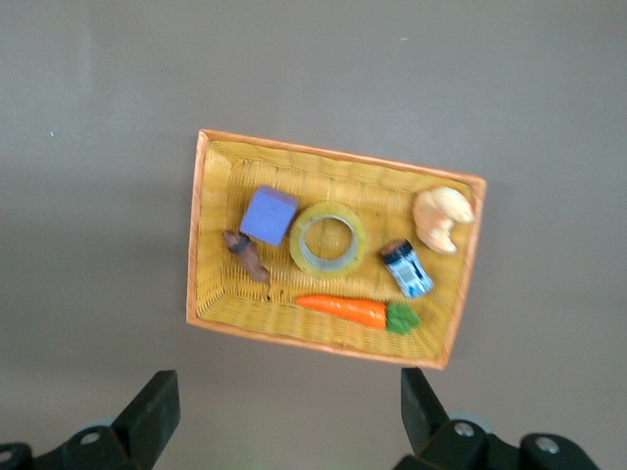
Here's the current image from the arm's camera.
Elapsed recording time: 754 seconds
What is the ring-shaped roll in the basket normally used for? It is normally used for sticking or sealing things together.
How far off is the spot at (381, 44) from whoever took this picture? 0.535 metres
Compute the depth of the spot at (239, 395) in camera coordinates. 0.641 metres
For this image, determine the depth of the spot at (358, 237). 0.535 metres
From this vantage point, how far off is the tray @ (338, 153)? 0.497 metres
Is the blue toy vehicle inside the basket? Yes, the blue toy vehicle is inside the basket.
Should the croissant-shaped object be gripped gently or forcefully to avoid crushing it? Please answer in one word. Gently
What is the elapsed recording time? 754 seconds
